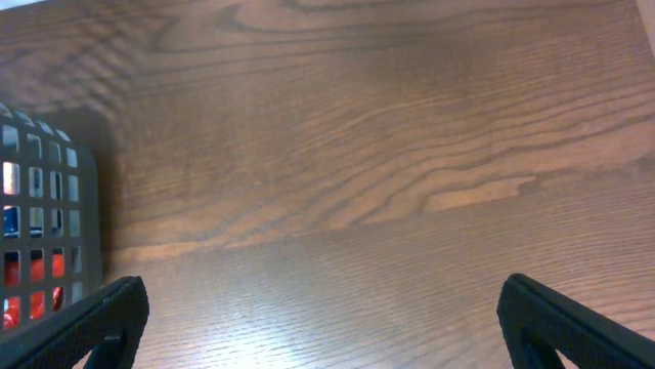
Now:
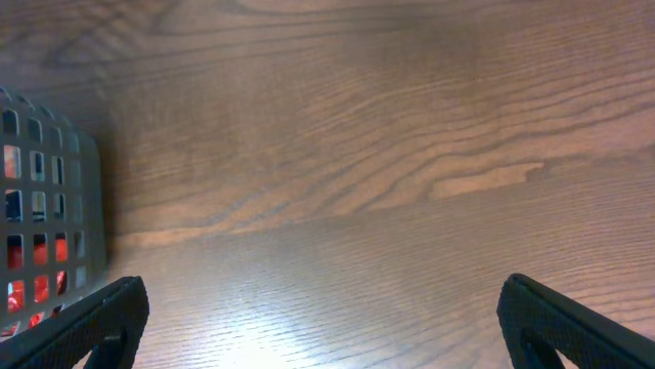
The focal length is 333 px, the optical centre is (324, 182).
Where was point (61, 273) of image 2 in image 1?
[57, 288]
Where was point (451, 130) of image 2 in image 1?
[445, 145]
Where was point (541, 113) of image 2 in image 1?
[532, 128]
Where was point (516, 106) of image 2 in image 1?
[507, 121]
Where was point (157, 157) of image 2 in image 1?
[154, 171]
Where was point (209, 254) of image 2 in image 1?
[206, 268]
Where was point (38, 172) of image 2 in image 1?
[36, 188]
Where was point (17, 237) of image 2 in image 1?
[15, 253]
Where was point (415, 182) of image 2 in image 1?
[409, 196]
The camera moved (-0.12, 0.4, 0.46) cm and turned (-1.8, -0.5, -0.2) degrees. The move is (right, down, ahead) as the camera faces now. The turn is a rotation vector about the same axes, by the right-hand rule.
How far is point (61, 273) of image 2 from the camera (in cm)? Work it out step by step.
Match in image 1: (57, 288)
Lens distortion: small
Corrected for the turn = (57, 288) rotated by (1.8, 0.5, 0.2) degrees = (64, 275)
Shift in x = 64 − 61 = 3 px, too small to triangulate
Depth ≈ 30.2 cm
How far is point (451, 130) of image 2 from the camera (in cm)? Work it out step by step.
Match in image 1: (445, 145)
Lens distortion: small
Corrected for the turn = (445, 145) rotated by (1.8, 0.5, 0.2) degrees = (449, 135)
Shift in y = 135 − 130 = 5 px, too small to triangulate
Depth ≈ 35.3 cm
